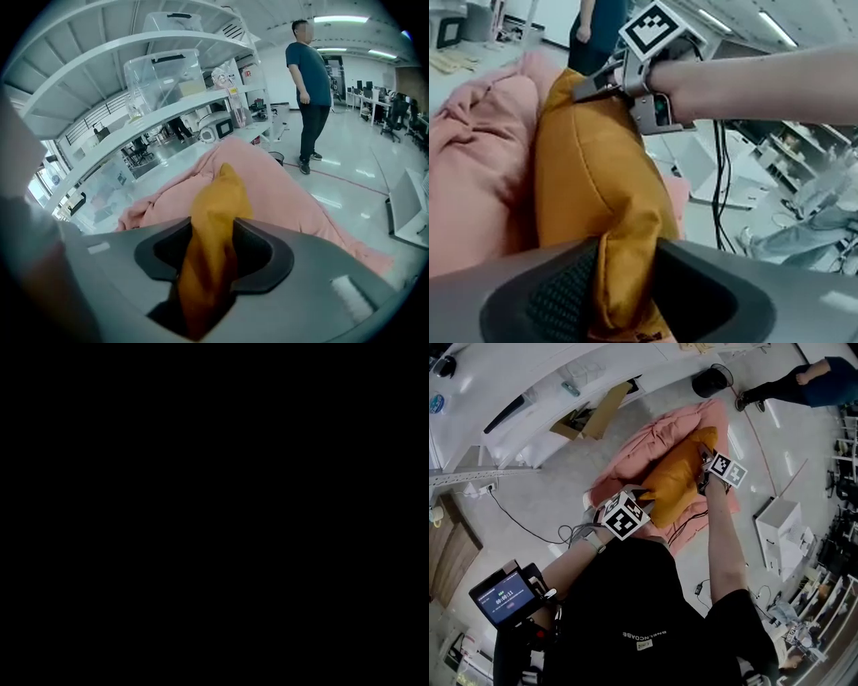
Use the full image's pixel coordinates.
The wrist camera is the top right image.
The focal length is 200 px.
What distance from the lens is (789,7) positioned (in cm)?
259.6

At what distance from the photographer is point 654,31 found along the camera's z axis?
199 millimetres

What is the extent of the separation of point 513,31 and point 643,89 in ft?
11.08

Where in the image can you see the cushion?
(590, 174)

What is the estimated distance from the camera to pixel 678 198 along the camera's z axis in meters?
0.78

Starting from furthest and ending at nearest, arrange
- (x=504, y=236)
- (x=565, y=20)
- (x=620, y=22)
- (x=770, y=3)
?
1. (x=565, y=20)
2. (x=770, y=3)
3. (x=620, y=22)
4. (x=504, y=236)

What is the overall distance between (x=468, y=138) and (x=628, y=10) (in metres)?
1.74

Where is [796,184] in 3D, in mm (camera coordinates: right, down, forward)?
(3071, 352, 3696)

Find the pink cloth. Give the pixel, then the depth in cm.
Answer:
(439, 194), 10.7 cm

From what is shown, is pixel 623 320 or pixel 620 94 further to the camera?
pixel 620 94

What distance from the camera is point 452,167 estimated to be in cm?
12.6

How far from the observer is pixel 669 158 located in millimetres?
2342

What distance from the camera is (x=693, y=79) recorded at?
207 mm

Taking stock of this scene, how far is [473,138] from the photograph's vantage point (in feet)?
0.51

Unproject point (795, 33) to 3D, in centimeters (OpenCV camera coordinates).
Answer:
(347.5, -290.1, 338.9)

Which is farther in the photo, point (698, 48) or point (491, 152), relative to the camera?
point (698, 48)

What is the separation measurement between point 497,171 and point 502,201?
2.8cm

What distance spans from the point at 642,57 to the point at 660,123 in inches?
3.18

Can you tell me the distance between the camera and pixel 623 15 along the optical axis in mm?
1308
